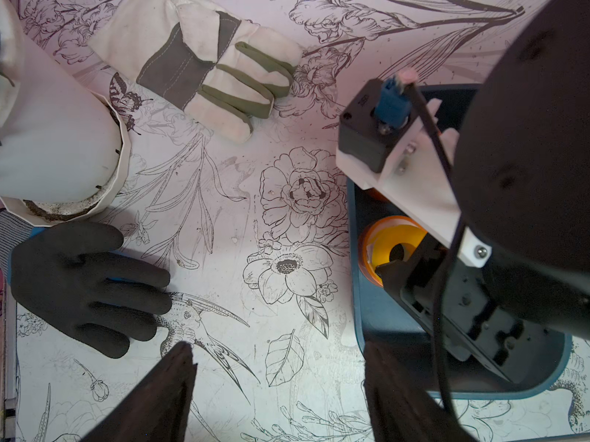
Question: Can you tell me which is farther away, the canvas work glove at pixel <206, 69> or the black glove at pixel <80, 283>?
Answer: canvas work glove

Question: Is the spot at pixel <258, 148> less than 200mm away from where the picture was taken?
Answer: No.

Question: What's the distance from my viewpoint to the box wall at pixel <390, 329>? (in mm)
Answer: 270

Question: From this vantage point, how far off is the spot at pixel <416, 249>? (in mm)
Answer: 150

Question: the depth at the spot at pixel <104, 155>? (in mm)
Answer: 271

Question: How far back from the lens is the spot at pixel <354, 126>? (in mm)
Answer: 121

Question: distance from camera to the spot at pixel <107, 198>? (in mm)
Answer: 284

